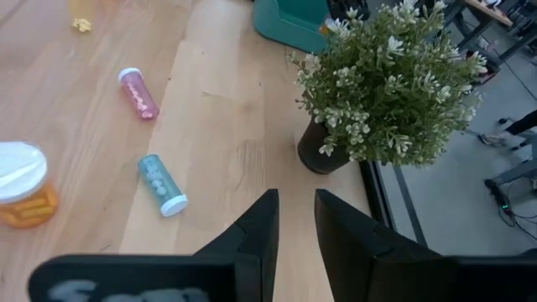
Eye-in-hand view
Operator: If you want to line up with the pink bottle at (129, 78), is it a left or a right move?
Robot: left
Operator: which way to nudge the arm for the orange bottle at (23, 168), left or right
Robot: left
Operator: In the wrist image, what vertical offset does the pink bottle at (129, 78) have from the end effector's pointing axis in millimetres? Leave out the unit. Use signs: + is down.
Robot: -26
Operator: Along the approach direction, how far must the gripper still advance to reach the pink bottle at (129, 78) in millimetres? Leave out the unit.
Robot: 232
